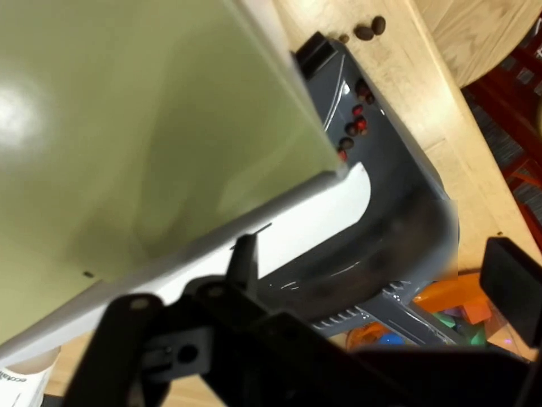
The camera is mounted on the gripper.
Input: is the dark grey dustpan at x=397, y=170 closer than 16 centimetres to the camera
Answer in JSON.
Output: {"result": false}
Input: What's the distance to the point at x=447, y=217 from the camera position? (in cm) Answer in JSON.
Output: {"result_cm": 28.8}
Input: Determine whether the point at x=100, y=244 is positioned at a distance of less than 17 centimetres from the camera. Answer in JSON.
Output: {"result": true}
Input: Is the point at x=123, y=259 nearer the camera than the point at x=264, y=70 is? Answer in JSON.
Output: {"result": false}
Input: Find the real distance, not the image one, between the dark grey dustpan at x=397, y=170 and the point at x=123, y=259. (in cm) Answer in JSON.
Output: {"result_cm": 25.8}
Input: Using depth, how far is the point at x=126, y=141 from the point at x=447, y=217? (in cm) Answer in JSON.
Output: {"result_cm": 25.3}
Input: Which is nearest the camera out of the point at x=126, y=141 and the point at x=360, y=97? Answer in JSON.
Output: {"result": "point at x=126, y=141"}
